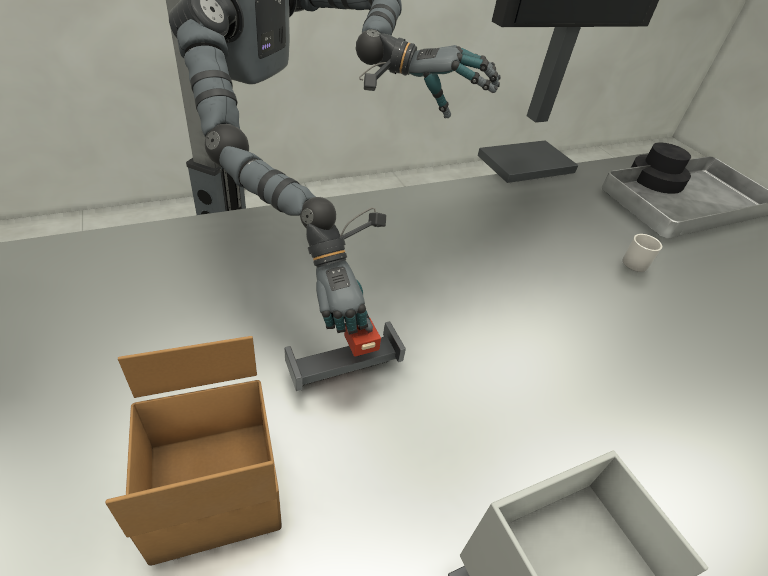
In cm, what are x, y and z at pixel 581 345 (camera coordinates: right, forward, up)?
(42.5, 104.1, -12.4)

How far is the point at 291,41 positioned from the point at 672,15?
8.629 ft

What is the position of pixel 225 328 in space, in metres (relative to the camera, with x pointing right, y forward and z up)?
(-0.317, 0.967, -0.081)

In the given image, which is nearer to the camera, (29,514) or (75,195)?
(29,514)

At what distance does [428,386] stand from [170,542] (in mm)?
486

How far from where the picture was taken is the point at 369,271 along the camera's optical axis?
1.141 meters

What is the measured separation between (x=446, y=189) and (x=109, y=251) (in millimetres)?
909

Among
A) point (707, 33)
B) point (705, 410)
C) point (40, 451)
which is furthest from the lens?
point (707, 33)

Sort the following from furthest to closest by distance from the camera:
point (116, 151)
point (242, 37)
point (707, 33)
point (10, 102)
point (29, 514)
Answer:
1. point (707, 33)
2. point (116, 151)
3. point (10, 102)
4. point (242, 37)
5. point (29, 514)

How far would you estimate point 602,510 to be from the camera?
23.95 inches

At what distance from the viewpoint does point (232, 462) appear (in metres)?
0.764

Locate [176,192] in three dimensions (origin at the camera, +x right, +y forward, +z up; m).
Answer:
(-1.151, 2.685, 0.530)

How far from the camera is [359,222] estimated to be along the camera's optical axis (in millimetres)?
1280

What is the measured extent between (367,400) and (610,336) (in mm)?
573

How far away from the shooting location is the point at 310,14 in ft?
7.730

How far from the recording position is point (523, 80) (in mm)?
3128

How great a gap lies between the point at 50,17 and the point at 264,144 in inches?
41.40

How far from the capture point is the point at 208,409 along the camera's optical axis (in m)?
0.744

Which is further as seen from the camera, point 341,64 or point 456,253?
point 341,64

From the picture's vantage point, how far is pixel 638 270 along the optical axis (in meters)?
1.249

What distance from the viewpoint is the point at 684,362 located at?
40.85 inches

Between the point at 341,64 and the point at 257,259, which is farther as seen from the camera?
the point at 341,64

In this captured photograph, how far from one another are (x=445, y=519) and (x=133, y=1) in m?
2.341
